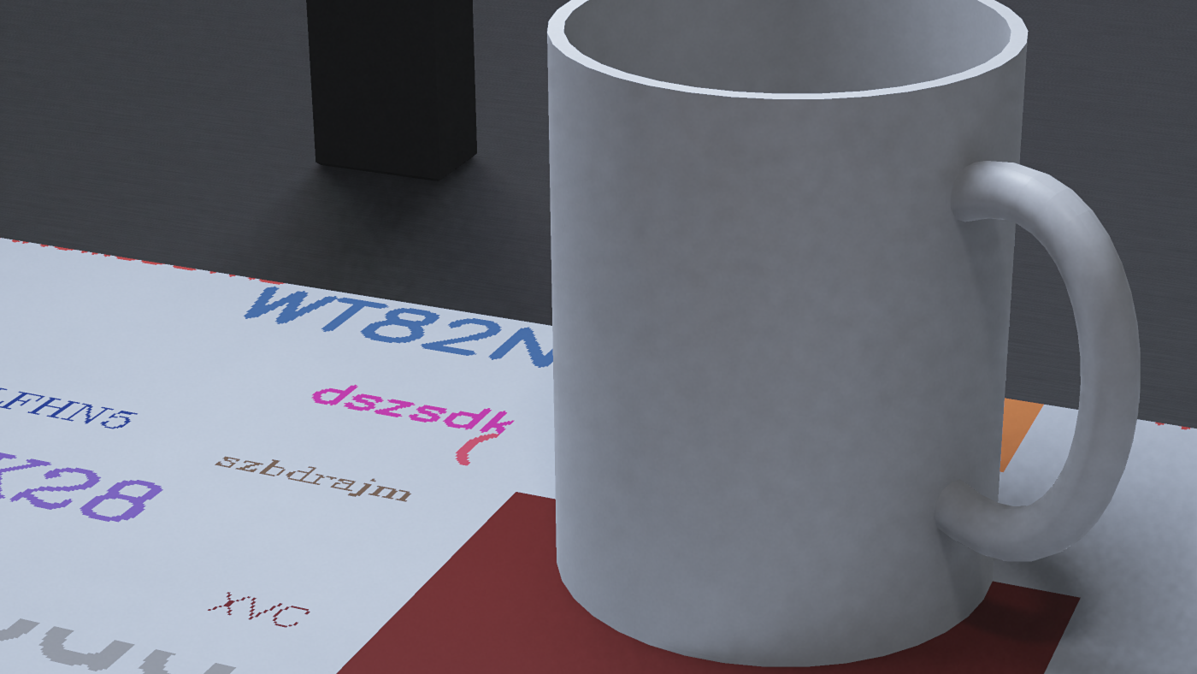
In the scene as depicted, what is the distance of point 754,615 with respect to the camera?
441 mm

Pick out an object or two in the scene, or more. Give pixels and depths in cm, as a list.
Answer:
- mug (805, 322): 41.7 cm

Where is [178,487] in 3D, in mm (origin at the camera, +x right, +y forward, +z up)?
(-89, 514, -32)

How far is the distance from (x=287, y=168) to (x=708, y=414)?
7.078 ft

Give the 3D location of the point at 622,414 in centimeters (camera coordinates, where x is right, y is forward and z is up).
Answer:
(0.4, 43.8, -1.4)

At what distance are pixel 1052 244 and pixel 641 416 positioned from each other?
80mm

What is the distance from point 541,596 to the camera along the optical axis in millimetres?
470

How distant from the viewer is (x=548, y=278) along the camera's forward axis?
88.97 inches

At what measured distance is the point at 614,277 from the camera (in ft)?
1.407

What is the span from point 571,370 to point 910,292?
6.7 cm

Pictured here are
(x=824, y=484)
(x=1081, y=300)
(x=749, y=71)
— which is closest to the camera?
(x=1081, y=300)

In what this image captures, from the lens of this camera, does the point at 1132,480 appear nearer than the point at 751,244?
No

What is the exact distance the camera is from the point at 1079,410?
16.24 inches

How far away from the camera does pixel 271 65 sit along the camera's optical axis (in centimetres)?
288.9

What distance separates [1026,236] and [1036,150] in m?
0.261

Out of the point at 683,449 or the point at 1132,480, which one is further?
the point at 1132,480

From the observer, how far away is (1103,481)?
1.358ft

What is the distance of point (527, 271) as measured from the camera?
89.61 inches
